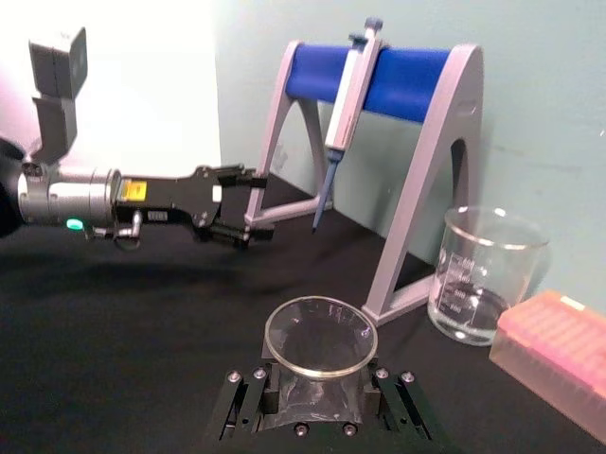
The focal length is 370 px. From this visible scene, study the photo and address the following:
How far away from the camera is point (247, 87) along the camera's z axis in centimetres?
88.3

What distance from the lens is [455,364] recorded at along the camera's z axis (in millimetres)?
350

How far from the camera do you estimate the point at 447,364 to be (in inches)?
13.77

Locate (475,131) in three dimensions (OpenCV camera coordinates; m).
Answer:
(0.170, -0.093, 0.361)

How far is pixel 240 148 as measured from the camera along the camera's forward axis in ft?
3.257

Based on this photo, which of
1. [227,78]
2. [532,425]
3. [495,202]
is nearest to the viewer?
[532,425]

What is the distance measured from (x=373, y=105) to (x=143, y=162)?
2.671 feet

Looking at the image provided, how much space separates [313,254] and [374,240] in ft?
0.357

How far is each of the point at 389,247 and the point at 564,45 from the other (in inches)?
9.51

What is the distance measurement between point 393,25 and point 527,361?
0.427 meters

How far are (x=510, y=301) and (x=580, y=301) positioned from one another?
0.260 ft

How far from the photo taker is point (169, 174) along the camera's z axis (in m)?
1.080

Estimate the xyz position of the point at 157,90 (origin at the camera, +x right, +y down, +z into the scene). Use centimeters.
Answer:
(-37.3, -35.8, 96.7)

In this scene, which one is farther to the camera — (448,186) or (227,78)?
(227,78)

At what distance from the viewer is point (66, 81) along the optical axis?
25.1 centimetres

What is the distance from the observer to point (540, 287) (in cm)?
39.6

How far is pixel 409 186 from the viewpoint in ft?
1.172

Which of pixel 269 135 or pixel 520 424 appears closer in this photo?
pixel 520 424

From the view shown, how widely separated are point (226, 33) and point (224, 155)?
1.072 feet

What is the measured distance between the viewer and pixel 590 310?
35.9 centimetres

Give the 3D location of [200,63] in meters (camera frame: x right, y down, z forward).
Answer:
(-0.268, -0.437, 0.989)

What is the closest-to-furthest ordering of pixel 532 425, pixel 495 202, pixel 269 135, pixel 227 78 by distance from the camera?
pixel 532 425 < pixel 495 202 < pixel 269 135 < pixel 227 78

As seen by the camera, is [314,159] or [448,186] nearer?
[448,186]
